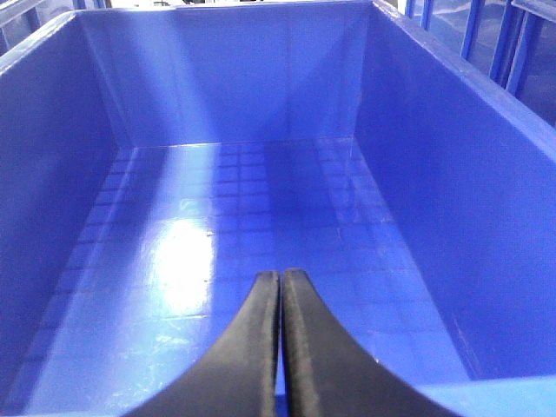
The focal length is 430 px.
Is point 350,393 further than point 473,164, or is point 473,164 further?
point 473,164

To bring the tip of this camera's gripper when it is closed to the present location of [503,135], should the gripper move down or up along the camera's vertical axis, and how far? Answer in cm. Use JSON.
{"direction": "up", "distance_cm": 6.4}

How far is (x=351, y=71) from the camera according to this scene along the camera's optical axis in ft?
1.704

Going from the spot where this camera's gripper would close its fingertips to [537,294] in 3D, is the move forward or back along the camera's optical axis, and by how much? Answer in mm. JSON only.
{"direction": "forward", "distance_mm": 98}

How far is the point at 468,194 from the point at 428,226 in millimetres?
69

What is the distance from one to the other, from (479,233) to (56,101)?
36.9cm

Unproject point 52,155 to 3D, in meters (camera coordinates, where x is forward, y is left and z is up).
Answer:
(0.380, 0.199, 0.035)

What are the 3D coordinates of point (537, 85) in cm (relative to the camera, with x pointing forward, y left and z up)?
(49.8, -29.6, 12.7)

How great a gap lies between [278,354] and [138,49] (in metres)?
0.468

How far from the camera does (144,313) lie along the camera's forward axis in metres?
0.341

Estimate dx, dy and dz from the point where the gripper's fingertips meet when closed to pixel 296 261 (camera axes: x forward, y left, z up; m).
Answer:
(0.261, -0.015, -0.029)

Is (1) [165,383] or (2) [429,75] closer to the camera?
(1) [165,383]

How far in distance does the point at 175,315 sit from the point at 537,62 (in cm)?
47.7

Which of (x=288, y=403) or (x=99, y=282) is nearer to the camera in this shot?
(x=288, y=403)

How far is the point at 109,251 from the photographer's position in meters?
0.401

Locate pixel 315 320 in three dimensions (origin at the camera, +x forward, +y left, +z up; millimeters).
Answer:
(88, -8, -26)

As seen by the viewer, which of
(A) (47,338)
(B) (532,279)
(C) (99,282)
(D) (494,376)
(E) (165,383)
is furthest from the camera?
(C) (99,282)

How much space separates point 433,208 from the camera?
33.4 centimetres

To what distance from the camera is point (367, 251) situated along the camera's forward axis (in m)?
0.391

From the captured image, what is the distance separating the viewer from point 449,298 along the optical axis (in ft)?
1.032

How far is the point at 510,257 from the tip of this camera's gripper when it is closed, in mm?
174

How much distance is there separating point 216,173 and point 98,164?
13.2cm

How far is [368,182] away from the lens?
482 mm

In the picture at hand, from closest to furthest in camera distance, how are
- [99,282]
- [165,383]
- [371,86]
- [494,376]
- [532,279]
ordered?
[532,279]
[494,376]
[165,383]
[99,282]
[371,86]

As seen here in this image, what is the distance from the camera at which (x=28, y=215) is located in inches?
13.17

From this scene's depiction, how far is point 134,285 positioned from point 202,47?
0.279m

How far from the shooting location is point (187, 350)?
1.020ft
